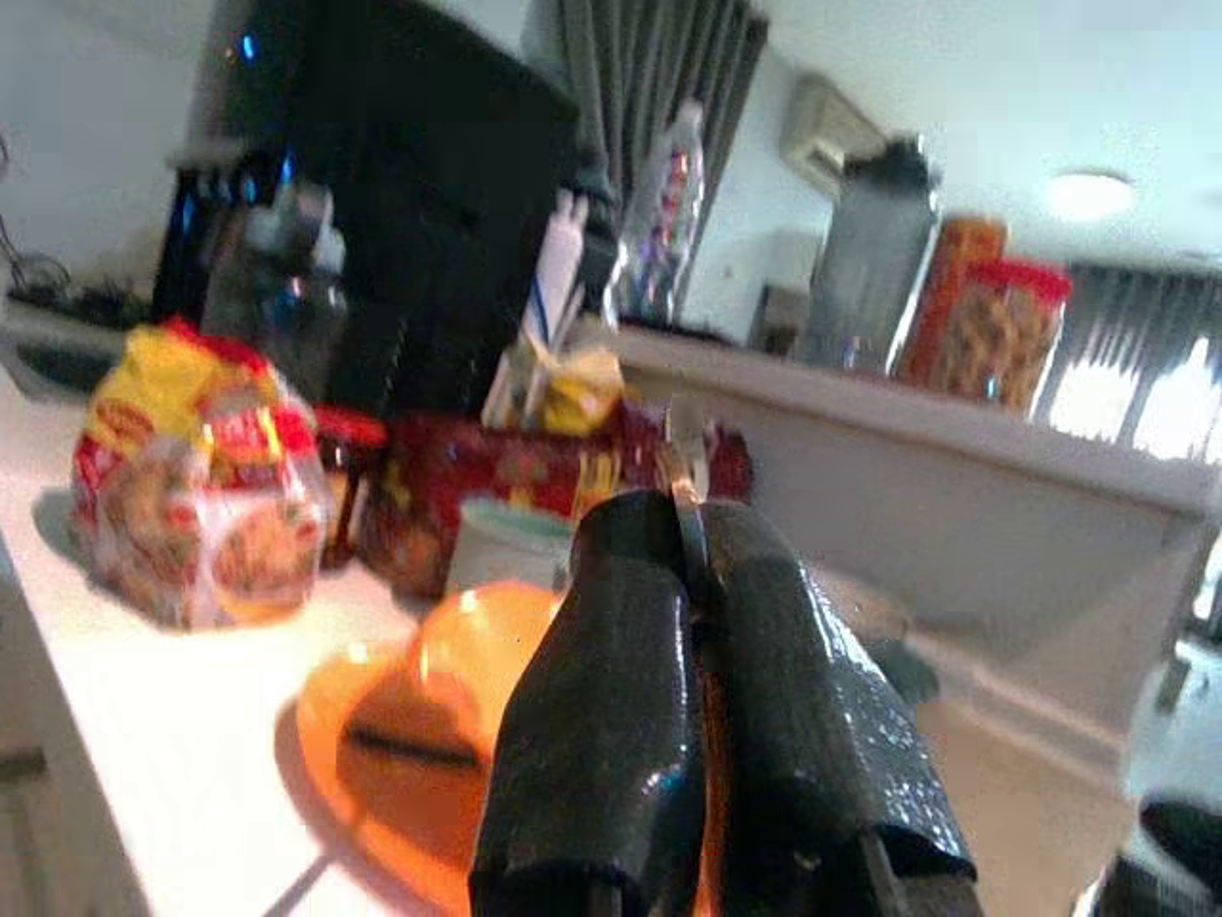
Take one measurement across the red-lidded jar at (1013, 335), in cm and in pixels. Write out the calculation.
Real size ≈ 9.1 cm
Edge pixels: (951, 316), (1053, 347)
Apparent size = √((1053 − 951)² + (347 − 316)²) = 107 px
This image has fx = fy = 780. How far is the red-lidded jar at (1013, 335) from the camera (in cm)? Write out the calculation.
Distance = focal length × real size ÷ apparent size = 780 × 9.1 ÷ 107 = 66.3 cm
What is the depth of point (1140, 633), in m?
0.540
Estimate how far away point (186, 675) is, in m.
0.359
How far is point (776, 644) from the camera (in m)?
0.066
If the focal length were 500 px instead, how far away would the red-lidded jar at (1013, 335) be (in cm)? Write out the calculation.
Distance = focal length × real size ÷ apparent size = 500 × 9.1 ÷ 107 = 42.5 cm
